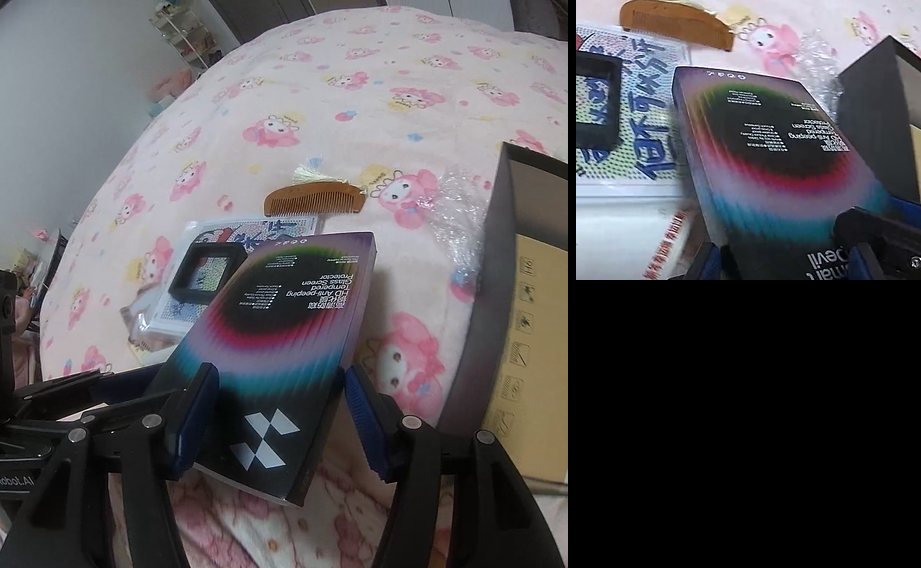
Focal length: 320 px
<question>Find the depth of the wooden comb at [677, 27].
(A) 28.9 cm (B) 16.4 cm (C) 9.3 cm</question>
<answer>(A)</answer>
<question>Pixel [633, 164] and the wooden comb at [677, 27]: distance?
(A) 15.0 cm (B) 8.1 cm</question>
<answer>(A)</answer>
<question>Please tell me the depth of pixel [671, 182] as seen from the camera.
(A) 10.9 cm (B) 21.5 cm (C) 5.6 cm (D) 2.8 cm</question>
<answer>(B)</answer>
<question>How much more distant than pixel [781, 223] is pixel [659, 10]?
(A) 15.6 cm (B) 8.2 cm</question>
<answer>(A)</answer>
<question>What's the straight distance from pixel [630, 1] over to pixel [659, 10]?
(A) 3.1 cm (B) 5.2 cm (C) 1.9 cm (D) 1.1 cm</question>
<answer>(A)</answer>
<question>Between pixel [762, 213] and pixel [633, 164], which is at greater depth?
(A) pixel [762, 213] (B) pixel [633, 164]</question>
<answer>(B)</answer>
